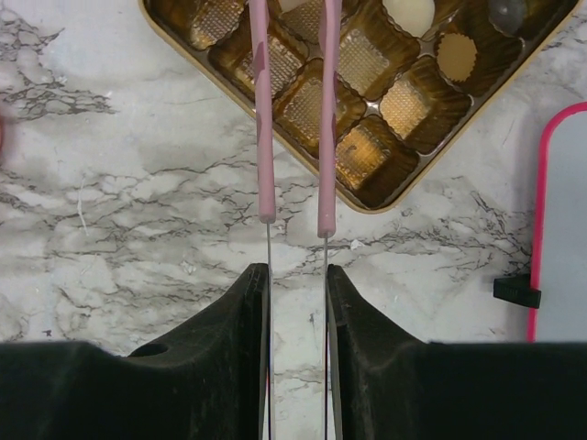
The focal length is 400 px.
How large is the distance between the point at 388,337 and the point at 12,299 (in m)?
0.31

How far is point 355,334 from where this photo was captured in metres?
0.08

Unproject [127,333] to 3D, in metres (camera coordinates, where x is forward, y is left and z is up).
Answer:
(0.300, 0.122, -0.084)

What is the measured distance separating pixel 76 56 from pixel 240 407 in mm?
266

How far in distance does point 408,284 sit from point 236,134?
16.8 centimetres

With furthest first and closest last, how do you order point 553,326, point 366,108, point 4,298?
1. point 4,298
2. point 553,326
3. point 366,108

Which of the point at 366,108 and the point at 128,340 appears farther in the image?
the point at 128,340

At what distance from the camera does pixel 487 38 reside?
233 mm

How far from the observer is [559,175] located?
0.25m

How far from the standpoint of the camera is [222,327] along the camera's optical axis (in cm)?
8.7

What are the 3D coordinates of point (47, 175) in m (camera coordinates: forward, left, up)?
(0.277, 0.167, 0.030)

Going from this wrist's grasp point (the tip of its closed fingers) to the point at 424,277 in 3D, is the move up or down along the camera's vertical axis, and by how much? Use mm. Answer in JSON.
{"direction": "down", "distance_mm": 24}

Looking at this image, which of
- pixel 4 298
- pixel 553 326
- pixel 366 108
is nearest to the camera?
pixel 366 108

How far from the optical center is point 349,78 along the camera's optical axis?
26.1 centimetres

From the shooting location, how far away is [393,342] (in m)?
0.07

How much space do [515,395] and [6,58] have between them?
329 mm

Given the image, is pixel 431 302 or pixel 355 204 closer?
pixel 355 204

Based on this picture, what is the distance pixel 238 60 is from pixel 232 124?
0.134 ft

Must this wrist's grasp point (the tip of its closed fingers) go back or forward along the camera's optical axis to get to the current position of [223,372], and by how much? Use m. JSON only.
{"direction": "back", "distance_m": 0.082}

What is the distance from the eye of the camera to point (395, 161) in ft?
0.85

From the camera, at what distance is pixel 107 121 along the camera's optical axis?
0.891 ft

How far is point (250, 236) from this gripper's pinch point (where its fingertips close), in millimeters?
144

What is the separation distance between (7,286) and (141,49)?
0.19 meters

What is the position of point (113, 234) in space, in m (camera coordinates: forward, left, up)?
(0.286, 0.126, -0.010)

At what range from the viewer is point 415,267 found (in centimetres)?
29.6

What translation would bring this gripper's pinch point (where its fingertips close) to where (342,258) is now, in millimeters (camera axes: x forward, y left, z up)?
(145, -34, -8)

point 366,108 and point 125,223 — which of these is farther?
point 125,223
